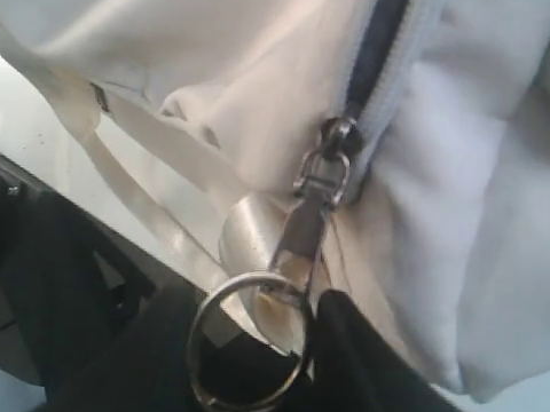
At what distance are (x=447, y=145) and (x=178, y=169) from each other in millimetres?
283

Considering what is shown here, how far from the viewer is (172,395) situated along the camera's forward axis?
7.6 centimetres

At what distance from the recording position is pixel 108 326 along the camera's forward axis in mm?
528

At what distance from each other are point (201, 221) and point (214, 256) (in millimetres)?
28

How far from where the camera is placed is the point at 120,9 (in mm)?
234

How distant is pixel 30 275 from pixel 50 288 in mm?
24

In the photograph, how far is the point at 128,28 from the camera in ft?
0.774

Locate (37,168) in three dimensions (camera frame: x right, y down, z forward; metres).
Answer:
(-0.224, -0.035, 0.526)

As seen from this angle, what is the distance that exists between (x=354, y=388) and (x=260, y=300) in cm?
3.5

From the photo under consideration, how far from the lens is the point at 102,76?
0.264 meters

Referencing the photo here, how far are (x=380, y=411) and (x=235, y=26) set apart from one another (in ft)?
0.577

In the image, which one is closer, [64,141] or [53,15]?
[53,15]

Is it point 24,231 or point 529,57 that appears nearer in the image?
point 529,57

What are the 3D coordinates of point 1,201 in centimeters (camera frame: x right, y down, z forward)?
(-24.4, -0.4, 49.9)

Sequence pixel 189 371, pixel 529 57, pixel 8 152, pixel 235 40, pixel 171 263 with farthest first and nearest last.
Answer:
pixel 8 152 > pixel 171 263 > pixel 235 40 > pixel 529 57 > pixel 189 371

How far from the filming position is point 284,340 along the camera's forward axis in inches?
3.71

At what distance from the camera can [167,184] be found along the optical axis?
424mm

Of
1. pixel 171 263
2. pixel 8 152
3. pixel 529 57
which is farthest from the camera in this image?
pixel 8 152

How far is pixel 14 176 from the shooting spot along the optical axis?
513 mm

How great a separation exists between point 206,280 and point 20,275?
21.2 cm

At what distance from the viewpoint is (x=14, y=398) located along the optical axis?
36.7 cm

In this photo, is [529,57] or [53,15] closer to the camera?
[529,57]

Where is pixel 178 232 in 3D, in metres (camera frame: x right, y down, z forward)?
(-0.072, 0.020, 0.417)
